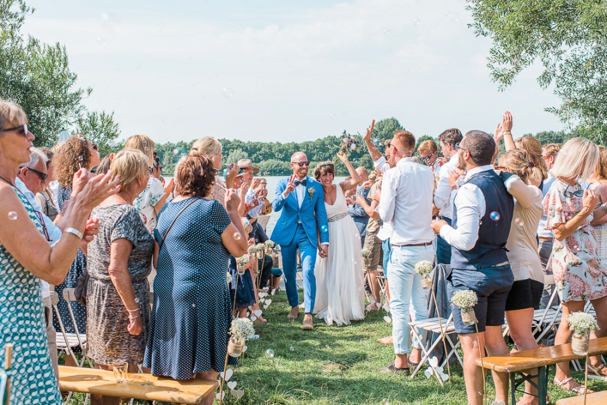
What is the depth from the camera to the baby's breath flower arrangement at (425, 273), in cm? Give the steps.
Edge pixels: (425, 260), (423, 288)
Physical size across the view ≈ 23.8 cm
Size in the image = sqrt((425 - 423)^2 + (288 - 260)^2) = 28 px
Focal length ≈ 500 px
Depth = focal length * physical size / size in the image = 500 * 23.8 / 28 = 425.0 cm
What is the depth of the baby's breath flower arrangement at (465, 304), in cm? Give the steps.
Edge pixels: (466, 289), (466, 325)
Physical size across the view ≈ 23.1 cm
Size in the image = 325 - 289 = 36 px
Depth = focal length * physical size / size in the image = 500 * 23.1 / 36 = 320.8 cm
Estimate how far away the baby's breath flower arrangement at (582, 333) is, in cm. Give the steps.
Edge pixels: (582, 311), (582, 355)
Physical size across the view ≈ 26.8 cm
Size in the image = 355 - 311 = 44 px
Depth = focal length * physical size / size in the image = 500 * 26.8 / 44 = 304.5 cm
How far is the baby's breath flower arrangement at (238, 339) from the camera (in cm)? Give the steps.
Edge pixels: (243, 317), (237, 357)
Physical size across the view ≈ 24.9 cm
Size in the image = sqrt((243 - 237)^2 + (357 - 317)^2) = 40 px
Depth = focal length * physical size / size in the image = 500 * 24.9 / 40 = 311.2 cm
